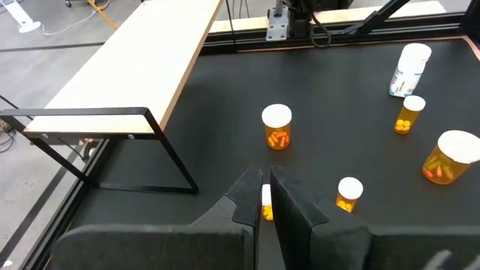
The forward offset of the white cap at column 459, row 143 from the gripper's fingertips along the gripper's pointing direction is 18 cm.
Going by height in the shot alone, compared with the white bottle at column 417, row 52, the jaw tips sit lower.
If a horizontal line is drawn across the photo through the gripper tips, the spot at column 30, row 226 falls below it.
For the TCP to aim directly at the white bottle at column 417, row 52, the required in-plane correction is 27 cm right and 5 cm up.
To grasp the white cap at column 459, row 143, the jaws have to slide right.
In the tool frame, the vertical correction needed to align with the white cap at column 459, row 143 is 5 cm down.
